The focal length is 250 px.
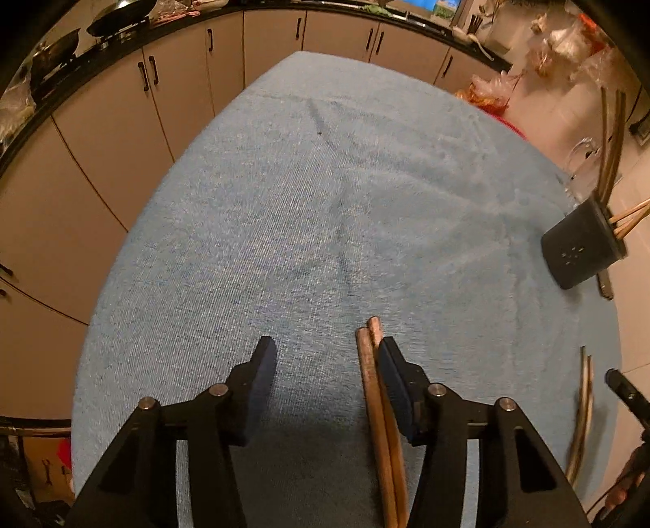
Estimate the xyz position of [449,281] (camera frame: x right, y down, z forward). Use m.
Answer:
(0.090, 0.002, 0.164)

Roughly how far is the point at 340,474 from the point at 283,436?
0.039m

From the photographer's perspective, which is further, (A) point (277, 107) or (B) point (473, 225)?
(A) point (277, 107)

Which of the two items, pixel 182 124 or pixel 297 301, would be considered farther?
pixel 182 124

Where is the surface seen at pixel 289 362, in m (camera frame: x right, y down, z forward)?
(-0.019, 0.045, 0.127)

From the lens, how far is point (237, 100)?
0.215 metres

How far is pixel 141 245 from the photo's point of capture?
5.36 inches

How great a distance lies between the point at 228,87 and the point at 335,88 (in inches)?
49.52

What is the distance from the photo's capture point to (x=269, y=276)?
0.144 metres

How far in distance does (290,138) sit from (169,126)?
0.973m

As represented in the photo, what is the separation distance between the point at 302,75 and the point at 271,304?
0.325 meters

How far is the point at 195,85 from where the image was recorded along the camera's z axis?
759 mm

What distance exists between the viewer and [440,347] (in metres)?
0.144

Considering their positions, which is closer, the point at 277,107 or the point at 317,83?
the point at 277,107

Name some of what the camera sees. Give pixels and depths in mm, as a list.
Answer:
- cloth-covered table [284,203]: 166 mm

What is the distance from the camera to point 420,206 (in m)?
0.187

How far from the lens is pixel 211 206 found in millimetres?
156

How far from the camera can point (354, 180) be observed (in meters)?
0.185
